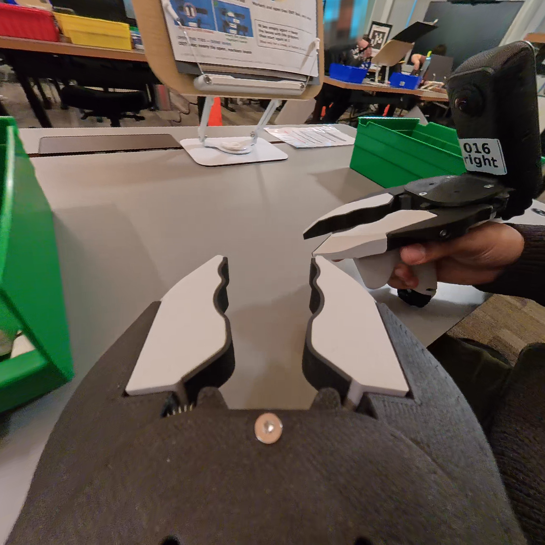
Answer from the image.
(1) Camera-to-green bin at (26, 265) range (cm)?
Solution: 13.9 centimeters
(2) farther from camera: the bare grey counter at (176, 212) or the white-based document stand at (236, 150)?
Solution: the white-based document stand
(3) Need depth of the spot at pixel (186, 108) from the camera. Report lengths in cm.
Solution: 374.2 centimeters
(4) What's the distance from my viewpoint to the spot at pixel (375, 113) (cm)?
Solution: 287.6 centimeters
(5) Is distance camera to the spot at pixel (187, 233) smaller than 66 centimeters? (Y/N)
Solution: Y
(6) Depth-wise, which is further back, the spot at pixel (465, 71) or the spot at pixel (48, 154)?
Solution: the spot at pixel (48, 154)
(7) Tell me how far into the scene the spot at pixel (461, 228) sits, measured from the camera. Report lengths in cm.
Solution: 16.0 centimeters
